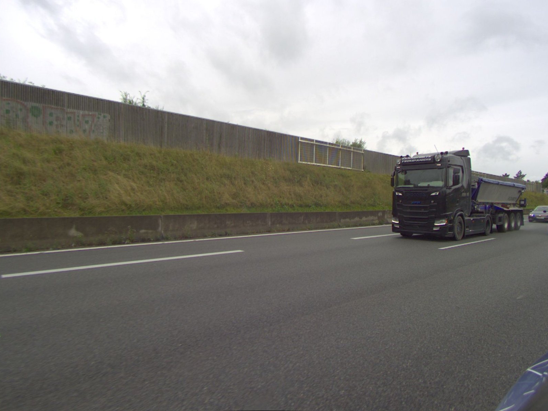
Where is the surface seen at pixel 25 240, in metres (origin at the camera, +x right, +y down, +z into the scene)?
(-7.60, 1.04, 10.23)

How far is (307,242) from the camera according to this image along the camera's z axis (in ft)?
42.2

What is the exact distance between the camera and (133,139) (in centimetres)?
2150

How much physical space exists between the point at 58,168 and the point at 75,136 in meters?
5.03

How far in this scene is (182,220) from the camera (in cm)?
1412

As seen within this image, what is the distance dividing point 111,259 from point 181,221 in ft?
18.3

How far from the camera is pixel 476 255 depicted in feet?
32.9

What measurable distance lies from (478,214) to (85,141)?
20.8 m

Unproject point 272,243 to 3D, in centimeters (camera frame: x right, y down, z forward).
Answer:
(-6, 133, 1239)

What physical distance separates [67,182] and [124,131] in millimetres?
7178

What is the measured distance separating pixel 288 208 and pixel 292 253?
1246 cm

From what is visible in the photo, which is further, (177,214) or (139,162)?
(139,162)

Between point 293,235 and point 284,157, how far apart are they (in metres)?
16.0

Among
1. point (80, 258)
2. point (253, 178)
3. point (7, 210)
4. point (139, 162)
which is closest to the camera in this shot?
point (80, 258)

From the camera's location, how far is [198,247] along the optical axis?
11.0 metres

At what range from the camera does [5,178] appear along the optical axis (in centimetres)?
1342

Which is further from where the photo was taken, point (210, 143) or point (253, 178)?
point (210, 143)

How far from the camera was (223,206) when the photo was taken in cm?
1934

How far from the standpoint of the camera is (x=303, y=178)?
89.4 ft

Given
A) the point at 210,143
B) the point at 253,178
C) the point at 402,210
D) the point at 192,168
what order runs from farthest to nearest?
1. the point at 210,143
2. the point at 253,178
3. the point at 192,168
4. the point at 402,210

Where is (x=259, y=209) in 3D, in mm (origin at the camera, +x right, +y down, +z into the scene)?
(-894, 225, 20952)

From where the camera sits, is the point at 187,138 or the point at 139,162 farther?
the point at 187,138

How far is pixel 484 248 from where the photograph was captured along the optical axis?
11608 millimetres
